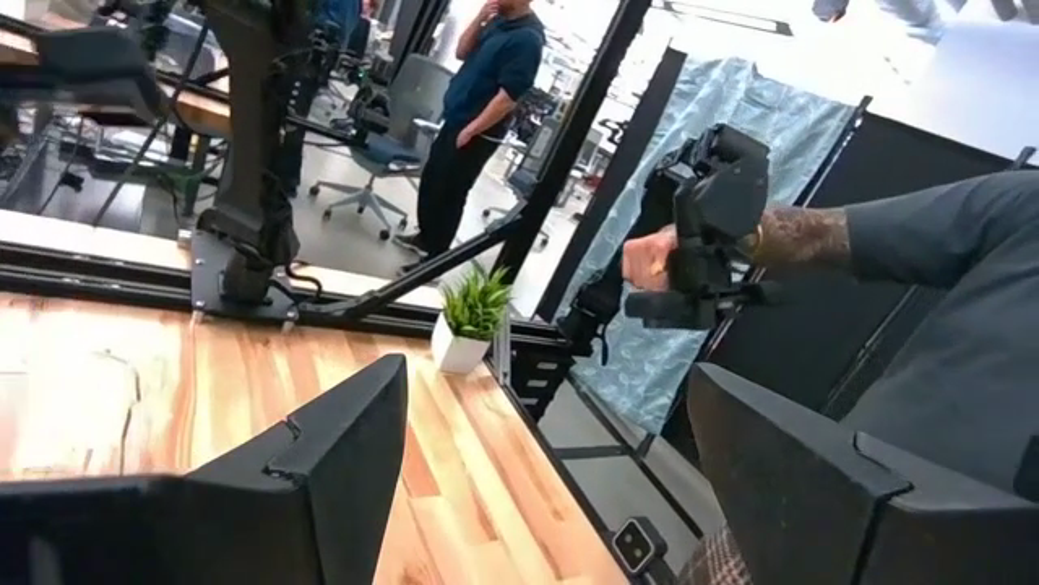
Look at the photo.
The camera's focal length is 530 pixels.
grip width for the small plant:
9 cm
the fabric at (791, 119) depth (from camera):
228 cm
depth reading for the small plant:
77 cm
